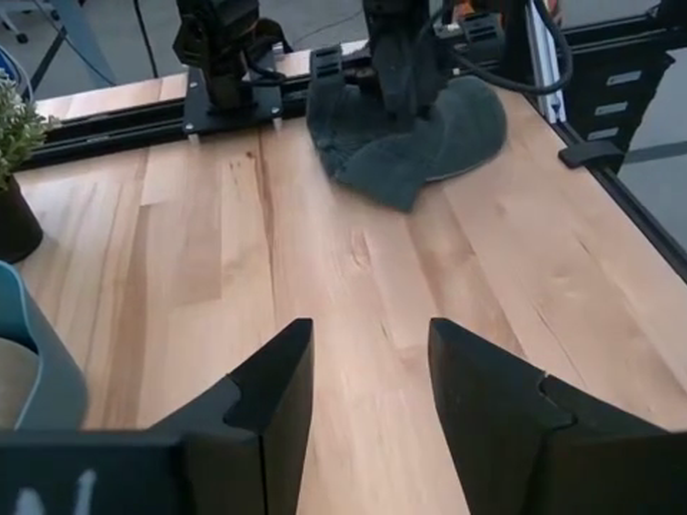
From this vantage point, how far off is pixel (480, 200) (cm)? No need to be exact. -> 46
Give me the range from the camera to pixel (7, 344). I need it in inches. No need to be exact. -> 13
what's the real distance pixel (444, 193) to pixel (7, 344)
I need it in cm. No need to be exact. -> 40
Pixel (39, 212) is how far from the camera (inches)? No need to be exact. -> 20
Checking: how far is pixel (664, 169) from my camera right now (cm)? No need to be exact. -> 168
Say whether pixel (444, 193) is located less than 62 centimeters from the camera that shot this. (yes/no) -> yes
